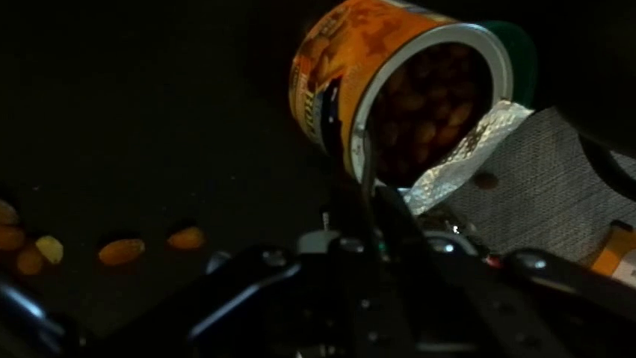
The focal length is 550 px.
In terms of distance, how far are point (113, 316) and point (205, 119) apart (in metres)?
0.121

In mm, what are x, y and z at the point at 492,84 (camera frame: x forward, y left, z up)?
(209, -64, 35)

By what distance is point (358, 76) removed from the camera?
0.187 m

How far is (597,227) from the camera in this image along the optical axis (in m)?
0.487

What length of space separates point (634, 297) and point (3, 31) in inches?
8.47

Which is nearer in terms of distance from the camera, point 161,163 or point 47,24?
point 47,24

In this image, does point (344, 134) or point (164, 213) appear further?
point (164, 213)

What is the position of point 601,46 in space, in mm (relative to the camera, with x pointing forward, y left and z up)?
(304, -148, 70)

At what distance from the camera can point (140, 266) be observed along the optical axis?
0.281 metres

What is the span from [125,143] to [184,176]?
36 mm

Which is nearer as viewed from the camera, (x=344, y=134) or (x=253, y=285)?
(x=253, y=285)

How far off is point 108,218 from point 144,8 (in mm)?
103

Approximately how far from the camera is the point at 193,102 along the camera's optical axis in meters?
0.251

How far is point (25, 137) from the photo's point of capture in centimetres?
22.1

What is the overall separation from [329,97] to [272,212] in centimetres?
12.2

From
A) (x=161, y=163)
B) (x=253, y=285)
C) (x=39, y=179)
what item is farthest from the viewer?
(x=161, y=163)

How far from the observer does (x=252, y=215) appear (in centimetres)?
30.1

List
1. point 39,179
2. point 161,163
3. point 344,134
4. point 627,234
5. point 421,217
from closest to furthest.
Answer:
1. point 344,134
2. point 39,179
3. point 161,163
4. point 421,217
5. point 627,234

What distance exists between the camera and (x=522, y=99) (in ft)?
1.120

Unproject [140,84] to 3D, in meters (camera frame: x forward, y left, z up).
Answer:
(0.234, 0.078, 0.042)

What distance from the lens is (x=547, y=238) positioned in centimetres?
45.7

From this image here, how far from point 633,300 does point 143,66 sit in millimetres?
194

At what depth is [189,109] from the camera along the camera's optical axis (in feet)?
0.825
